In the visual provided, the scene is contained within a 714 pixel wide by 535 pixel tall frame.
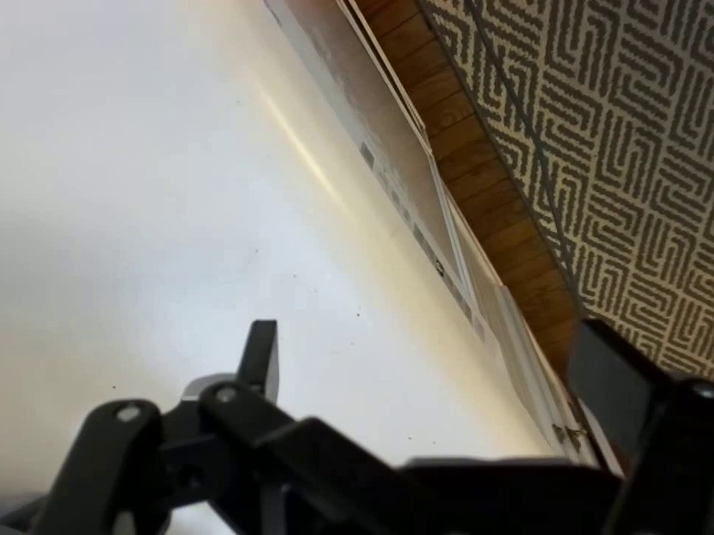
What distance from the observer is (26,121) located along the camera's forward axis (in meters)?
0.208

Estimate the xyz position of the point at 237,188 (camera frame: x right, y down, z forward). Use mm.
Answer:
(-51, -34, 230)

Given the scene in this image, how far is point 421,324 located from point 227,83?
5.81 inches

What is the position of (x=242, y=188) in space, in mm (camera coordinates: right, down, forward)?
(-49, -34, 231)

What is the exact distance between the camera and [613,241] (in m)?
1.275

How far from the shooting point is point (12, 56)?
19.5cm

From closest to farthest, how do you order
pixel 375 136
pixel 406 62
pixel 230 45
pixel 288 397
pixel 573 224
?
pixel 230 45 < pixel 288 397 < pixel 375 136 < pixel 406 62 < pixel 573 224

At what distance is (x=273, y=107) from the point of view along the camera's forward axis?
0.716 ft

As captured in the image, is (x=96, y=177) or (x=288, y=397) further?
(x=288, y=397)

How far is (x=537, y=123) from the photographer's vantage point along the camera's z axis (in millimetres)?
1123

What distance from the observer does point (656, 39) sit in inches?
40.93

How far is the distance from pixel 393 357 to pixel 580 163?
1.023 m

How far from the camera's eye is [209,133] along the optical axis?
0.216 metres

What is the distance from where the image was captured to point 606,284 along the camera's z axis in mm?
1341

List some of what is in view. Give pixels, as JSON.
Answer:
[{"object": "button strip", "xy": [437, 266]}]

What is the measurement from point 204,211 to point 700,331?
152.0cm

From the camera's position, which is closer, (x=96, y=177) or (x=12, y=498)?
(x=96, y=177)

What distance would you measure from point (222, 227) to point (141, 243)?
3.9 centimetres
